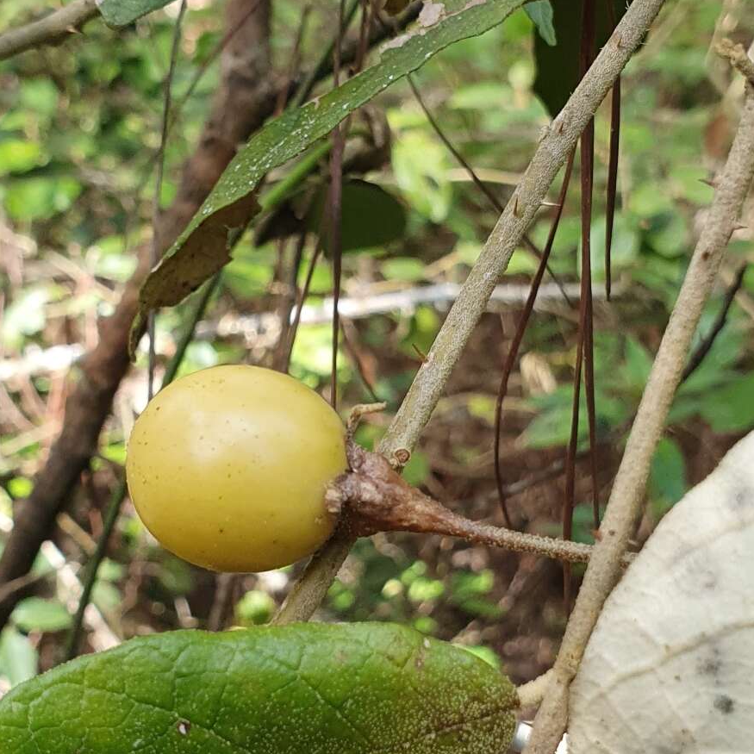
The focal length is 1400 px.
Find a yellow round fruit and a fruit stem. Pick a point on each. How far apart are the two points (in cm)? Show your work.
Yellow round fruit: pixel (235, 467), depth ≈ 13.3 cm
Fruit stem: pixel (419, 511), depth ≈ 13.5 cm
Gap across the image ≈ 1.8 cm
Depth gap = 13.5 − 13.3 = 0.2 cm
Distance = √(gap across the image² + depth gap²) = √(1.8² + 0.2²) = 1.8 cm
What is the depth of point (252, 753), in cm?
12.2
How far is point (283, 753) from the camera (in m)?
0.123
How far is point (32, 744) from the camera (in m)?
0.118
